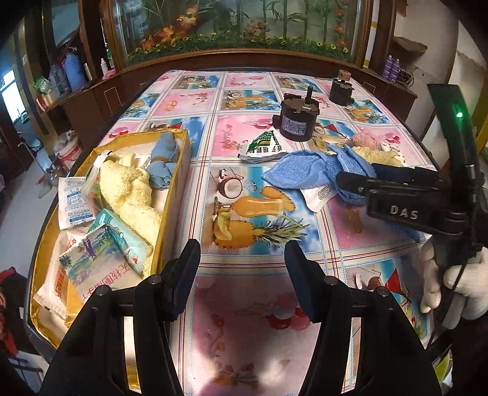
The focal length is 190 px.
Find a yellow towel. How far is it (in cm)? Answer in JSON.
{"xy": [128, 189], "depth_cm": 17.0}
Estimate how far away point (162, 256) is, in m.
0.136
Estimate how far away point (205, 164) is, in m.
0.255
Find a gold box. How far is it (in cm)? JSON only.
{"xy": [174, 195], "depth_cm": 17.9}
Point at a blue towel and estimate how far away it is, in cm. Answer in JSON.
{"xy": [304, 171], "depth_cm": 21.4}
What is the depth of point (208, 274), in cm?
16.8
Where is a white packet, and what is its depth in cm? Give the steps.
Location: (318, 195)
Opposite edges: (317, 187), (320, 209)
Apparent size = sqrt((320 - 317)^2 + (209 - 187)^2) = 22 px
Physical size: about 2.6 cm
Depth = focal length * physical size / apparent size = 190 * 2.6 / 22 = 22.5 cm
